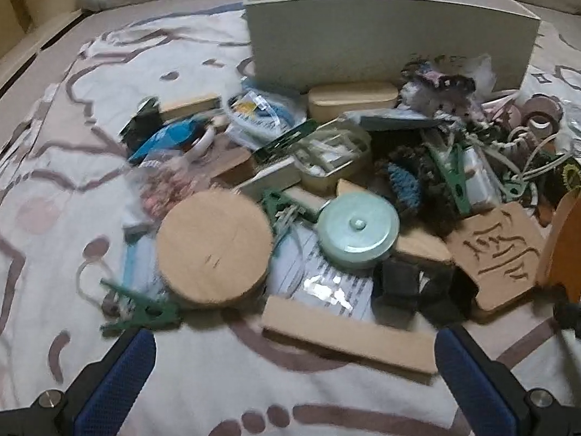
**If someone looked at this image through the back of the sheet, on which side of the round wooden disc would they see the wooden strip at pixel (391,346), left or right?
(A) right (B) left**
(B)

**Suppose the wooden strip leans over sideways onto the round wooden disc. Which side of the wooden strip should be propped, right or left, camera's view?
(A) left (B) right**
(A)

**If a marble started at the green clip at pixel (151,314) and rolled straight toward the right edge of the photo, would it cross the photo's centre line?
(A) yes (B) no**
(A)

